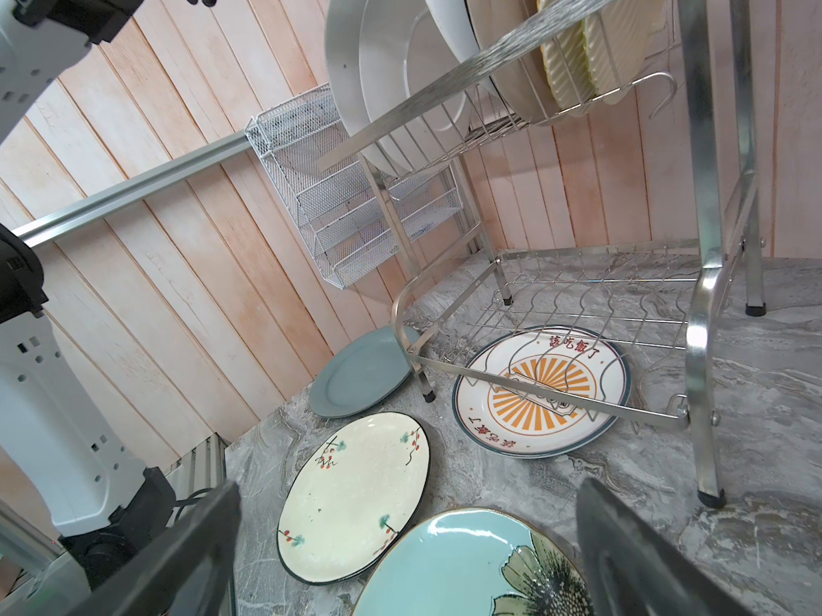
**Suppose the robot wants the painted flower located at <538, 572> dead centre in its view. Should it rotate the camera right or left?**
right

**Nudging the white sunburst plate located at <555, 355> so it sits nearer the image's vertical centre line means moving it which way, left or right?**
left

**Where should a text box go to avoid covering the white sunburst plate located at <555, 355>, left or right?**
left

